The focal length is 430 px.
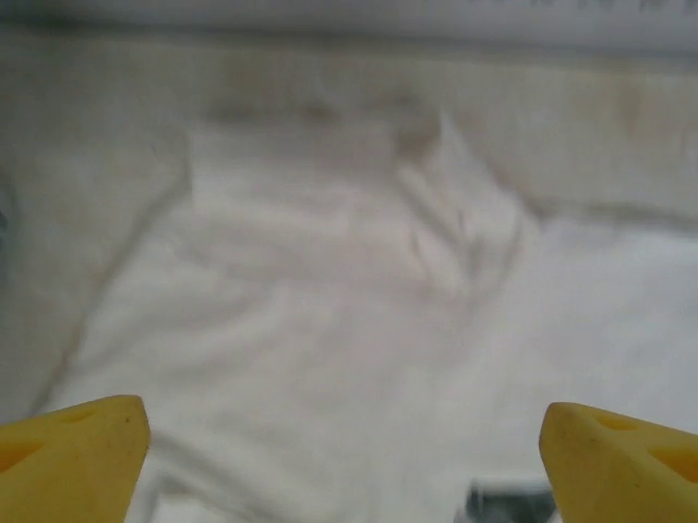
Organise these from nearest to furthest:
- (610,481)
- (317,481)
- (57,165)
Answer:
(610,481), (317,481), (57,165)

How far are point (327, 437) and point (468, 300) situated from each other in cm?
10.5

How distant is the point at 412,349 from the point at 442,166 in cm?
10.5

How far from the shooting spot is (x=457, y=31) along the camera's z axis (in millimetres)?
254

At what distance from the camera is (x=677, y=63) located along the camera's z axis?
0.859ft

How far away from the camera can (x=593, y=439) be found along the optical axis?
0.076m

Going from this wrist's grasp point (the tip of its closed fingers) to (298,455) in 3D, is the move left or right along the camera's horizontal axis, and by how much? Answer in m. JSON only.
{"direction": "left", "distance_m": 0.023}

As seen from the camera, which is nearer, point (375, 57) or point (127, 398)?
point (127, 398)

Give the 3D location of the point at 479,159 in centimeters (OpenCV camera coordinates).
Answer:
(8.0, -6.1, 24.8)

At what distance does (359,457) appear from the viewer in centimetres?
22.1

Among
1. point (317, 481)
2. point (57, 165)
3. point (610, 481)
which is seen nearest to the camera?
point (610, 481)

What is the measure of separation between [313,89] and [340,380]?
0.167m

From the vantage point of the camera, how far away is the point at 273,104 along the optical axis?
25.0 centimetres

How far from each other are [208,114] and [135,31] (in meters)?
0.071

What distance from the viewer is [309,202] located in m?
0.242

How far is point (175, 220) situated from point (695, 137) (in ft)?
1.014

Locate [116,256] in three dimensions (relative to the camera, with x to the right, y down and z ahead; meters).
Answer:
(-0.124, -0.005, 0.234)

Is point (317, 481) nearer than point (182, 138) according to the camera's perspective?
Yes

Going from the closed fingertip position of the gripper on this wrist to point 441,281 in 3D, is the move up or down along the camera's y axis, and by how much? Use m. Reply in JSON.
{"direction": "up", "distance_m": 0.025}

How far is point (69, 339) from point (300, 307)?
0.124m

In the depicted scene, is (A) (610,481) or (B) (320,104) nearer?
(A) (610,481)

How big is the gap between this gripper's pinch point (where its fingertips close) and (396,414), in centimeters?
14.1

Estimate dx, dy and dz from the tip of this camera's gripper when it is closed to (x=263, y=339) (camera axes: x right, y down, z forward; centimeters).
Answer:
(-4.3, 0.5, 13.5)

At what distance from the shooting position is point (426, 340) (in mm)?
231

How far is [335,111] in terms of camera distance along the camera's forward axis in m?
0.250

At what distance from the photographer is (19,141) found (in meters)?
0.243

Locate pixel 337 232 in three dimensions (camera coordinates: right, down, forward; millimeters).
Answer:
(-2, -18, 239)
